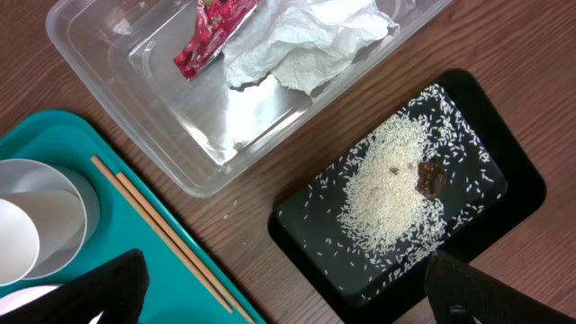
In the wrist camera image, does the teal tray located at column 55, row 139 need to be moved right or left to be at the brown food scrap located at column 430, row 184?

right

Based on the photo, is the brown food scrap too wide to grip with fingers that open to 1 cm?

yes

